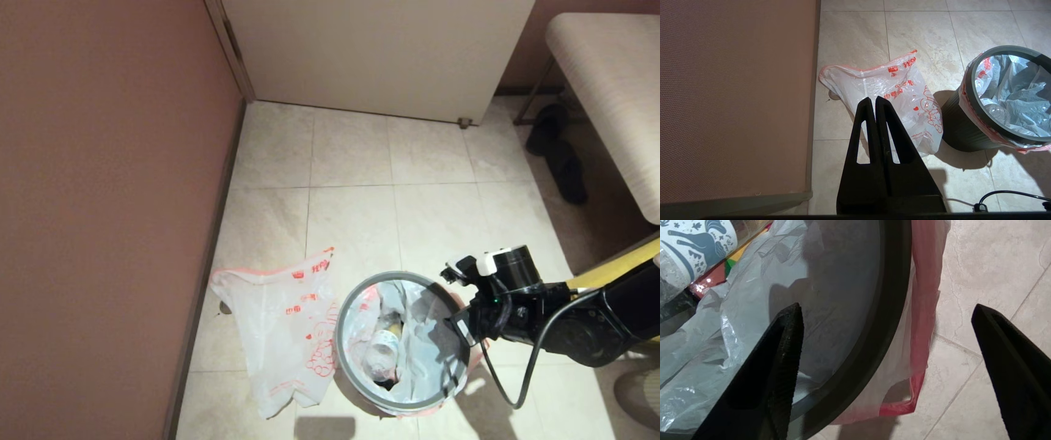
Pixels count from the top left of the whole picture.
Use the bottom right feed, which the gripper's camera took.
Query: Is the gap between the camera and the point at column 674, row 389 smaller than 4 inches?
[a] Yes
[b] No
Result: b
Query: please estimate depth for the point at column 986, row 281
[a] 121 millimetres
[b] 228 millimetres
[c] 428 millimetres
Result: c
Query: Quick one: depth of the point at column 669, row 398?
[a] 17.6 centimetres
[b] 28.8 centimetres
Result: a
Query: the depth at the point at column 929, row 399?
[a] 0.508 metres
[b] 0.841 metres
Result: a
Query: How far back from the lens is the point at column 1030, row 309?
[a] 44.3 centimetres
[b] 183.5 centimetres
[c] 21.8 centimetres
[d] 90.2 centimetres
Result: a
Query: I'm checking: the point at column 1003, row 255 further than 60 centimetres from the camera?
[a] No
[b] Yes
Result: a
